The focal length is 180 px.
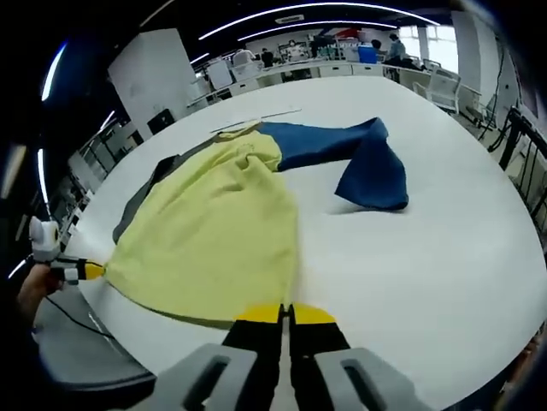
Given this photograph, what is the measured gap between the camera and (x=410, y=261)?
125mm

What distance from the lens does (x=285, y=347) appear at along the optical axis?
11.4 cm

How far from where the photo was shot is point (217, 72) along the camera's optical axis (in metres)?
1.585

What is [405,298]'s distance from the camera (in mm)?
108

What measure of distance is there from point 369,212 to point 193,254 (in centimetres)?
19.6

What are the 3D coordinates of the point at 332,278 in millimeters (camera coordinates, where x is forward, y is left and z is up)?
(138, -40, -49)

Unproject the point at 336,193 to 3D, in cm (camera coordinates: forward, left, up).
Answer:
(17.7, -5.4, 2.7)

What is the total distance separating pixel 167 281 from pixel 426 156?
397mm

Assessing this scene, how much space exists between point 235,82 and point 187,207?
2.299 m

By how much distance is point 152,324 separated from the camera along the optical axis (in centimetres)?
14.0

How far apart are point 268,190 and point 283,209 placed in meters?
0.039

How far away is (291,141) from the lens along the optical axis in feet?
0.946

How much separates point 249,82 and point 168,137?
1595mm

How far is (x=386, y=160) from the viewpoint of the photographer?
17.1cm

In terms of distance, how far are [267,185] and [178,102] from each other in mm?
2877

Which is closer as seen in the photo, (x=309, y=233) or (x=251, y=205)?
(x=309, y=233)

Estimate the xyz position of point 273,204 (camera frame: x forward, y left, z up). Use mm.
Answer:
(197, 11, 17)

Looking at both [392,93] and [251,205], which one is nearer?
[251,205]

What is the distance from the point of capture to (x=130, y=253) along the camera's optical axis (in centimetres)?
21.3

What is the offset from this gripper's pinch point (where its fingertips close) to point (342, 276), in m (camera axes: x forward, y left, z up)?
(0.009, -0.037, 0.008)

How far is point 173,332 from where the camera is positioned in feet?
0.434

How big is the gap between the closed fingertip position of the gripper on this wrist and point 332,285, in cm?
2.9

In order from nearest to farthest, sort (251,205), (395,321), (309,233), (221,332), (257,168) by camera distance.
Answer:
(395,321) < (221,332) < (309,233) < (251,205) < (257,168)

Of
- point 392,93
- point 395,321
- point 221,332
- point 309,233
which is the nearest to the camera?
point 395,321

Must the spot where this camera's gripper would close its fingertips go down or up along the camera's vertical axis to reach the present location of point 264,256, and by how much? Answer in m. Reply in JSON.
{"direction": "up", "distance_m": 0.022}

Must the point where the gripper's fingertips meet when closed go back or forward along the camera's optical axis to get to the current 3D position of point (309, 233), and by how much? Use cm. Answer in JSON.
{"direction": "forward", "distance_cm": 4.3}

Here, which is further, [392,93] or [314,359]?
[392,93]
